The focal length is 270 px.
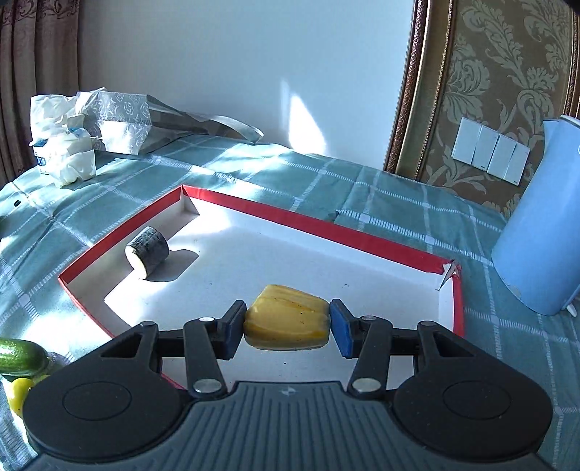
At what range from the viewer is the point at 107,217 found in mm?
295

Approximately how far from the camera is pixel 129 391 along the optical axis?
47mm

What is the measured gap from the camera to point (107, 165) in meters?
0.417

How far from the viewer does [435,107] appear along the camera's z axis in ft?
1.352

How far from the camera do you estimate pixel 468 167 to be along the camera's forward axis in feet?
1.487

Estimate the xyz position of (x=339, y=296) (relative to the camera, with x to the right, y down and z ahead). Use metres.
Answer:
(0.045, 0.048, 0.231)

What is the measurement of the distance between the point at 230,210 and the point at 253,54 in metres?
0.502

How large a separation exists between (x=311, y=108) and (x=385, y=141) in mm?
193

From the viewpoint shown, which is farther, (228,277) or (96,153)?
(96,153)

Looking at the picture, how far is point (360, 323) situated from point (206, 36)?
78.4 cm

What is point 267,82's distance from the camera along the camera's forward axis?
1.945 ft

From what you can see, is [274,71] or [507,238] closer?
[507,238]

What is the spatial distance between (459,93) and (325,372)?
0.521 m

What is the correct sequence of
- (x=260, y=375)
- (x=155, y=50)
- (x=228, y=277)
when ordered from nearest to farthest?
(x=260, y=375), (x=228, y=277), (x=155, y=50)

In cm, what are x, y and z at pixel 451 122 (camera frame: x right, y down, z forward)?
(31.7, -23.2, 42.1)

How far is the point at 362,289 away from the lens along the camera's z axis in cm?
23.8

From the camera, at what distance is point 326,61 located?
1.661ft

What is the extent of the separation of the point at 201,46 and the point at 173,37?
120mm

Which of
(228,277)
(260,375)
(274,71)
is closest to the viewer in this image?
(260,375)

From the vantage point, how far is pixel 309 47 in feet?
1.639

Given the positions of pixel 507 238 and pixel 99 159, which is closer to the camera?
pixel 507 238

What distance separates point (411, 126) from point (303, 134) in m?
0.283

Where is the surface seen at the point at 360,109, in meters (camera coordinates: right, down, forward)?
(0.164, -0.298, 0.544)
